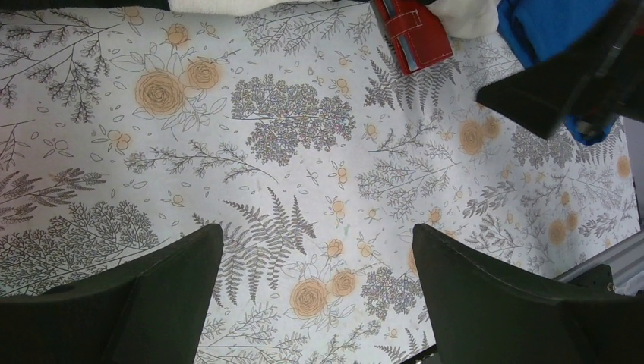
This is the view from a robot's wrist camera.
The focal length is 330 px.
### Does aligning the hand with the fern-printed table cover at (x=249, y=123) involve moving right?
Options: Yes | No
No

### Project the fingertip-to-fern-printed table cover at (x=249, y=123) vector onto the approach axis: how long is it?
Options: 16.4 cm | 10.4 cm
16.4 cm

